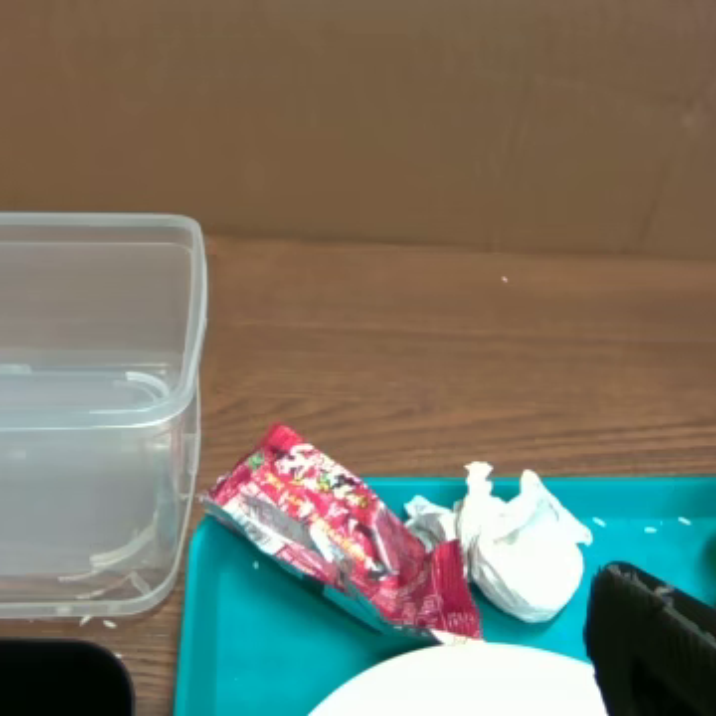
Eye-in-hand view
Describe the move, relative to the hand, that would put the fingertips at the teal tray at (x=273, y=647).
0.3 centimeters to the left, 14.8 centimeters down, 11.3 centimeters forward.

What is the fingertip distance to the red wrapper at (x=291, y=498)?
20.4 centimeters.

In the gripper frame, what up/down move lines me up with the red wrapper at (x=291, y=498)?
11.6 centimeters down.

